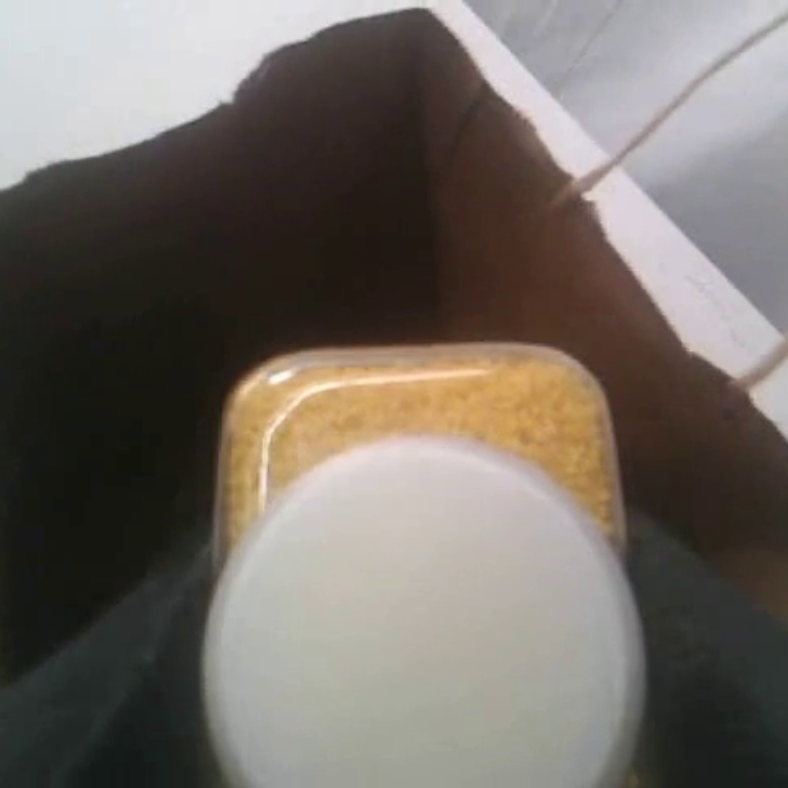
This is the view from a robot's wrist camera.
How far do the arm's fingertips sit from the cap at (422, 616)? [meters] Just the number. 0.049
